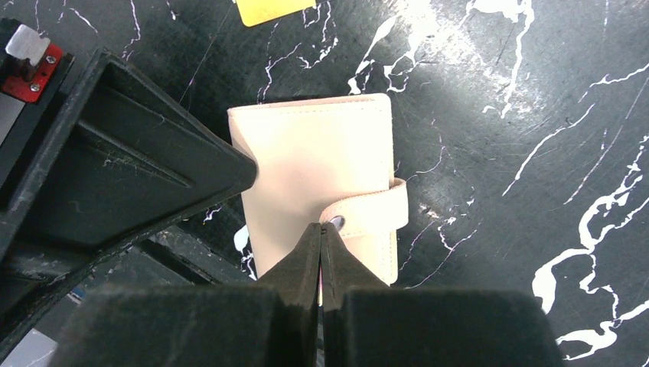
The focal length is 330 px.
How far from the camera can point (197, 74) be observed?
16.6 cm

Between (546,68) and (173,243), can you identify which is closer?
(546,68)

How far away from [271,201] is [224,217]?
0.133ft

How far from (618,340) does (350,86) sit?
20.4 centimetres

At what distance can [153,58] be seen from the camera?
166mm

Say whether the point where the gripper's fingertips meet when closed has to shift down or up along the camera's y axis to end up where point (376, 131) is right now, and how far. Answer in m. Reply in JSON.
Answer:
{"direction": "up", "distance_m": 0.044}

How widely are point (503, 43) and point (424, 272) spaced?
0.121m

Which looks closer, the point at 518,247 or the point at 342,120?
the point at 342,120

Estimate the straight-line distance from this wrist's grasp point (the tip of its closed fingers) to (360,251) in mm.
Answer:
30

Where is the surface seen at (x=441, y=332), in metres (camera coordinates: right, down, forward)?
(0.011, 0.014, 0.031)

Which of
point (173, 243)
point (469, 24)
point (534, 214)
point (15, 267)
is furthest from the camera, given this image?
point (173, 243)

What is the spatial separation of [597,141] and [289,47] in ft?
0.487

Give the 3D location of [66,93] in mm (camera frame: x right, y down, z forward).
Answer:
(-80, -29, 101)

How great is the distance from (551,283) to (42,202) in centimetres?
22.5

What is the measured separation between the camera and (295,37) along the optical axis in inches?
6.05

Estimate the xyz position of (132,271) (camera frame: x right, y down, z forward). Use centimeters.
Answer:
(-12.8, 5.6, 21.9)

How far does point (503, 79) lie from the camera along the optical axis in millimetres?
147

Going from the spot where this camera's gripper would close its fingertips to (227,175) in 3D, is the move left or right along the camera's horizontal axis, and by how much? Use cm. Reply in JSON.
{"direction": "left", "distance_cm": 4.1}

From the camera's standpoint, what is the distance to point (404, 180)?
163 mm

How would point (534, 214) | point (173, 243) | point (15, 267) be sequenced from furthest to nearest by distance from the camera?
1. point (173, 243)
2. point (534, 214)
3. point (15, 267)

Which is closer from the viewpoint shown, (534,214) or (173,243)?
(534,214)

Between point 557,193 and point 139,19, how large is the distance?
22.1 centimetres

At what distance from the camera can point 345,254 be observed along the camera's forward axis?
10.3cm

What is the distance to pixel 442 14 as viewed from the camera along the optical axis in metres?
0.142

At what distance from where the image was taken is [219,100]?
0.554 ft

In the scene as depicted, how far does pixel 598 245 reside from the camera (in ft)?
0.547

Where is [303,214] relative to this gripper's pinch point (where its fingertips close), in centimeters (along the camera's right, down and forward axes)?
(-0.9, -0.5, 1.8)
